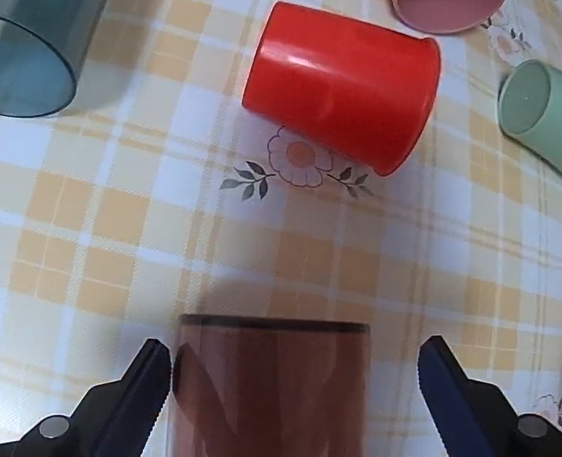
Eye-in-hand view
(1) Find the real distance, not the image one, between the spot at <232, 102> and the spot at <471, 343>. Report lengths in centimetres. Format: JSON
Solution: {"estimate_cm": 16.9}
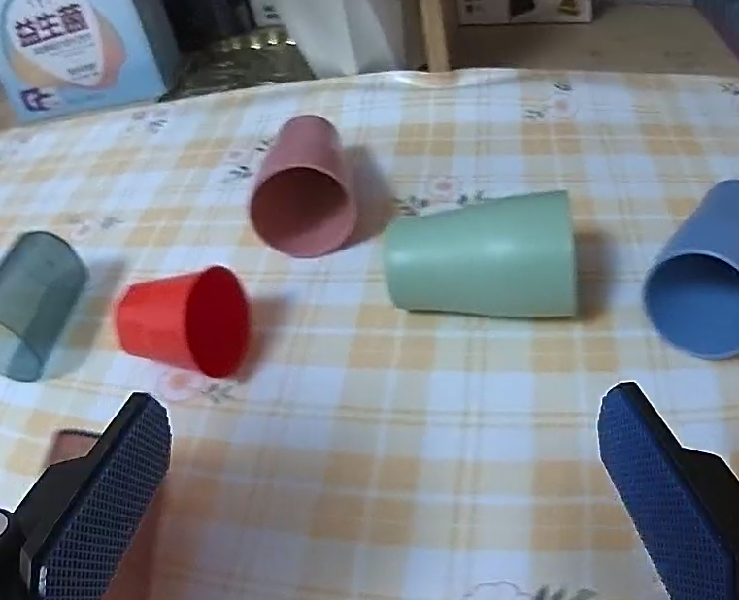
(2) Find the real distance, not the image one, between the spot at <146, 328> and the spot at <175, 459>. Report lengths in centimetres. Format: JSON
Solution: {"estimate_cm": 7.6}
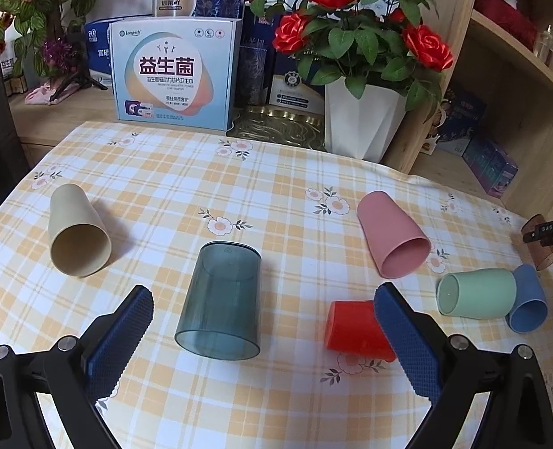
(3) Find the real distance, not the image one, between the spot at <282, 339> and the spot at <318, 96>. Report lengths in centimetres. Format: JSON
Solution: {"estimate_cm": 59.7}
